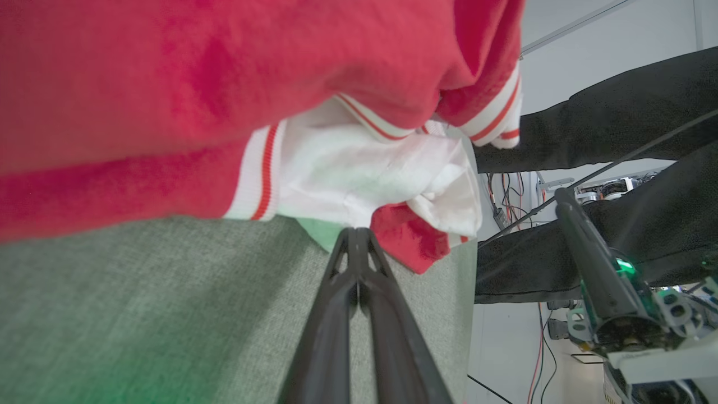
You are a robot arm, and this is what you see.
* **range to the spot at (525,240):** 57.5 cm
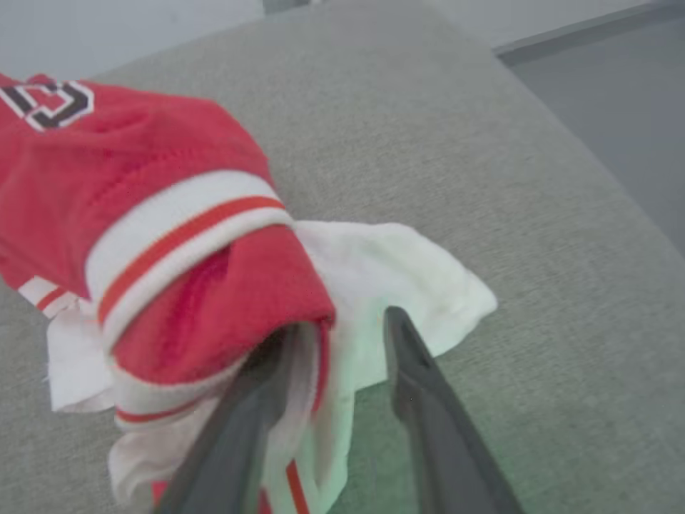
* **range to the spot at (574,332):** 15.2 cm
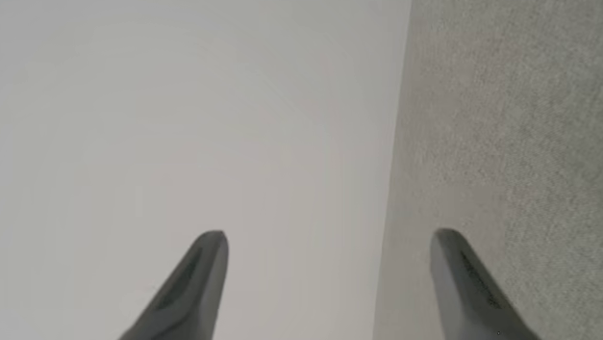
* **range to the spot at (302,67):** 57.4 cm
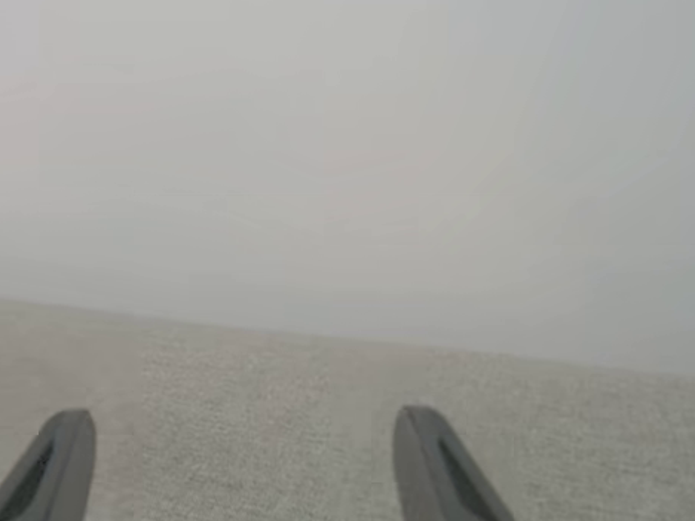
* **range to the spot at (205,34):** 41.9 cm
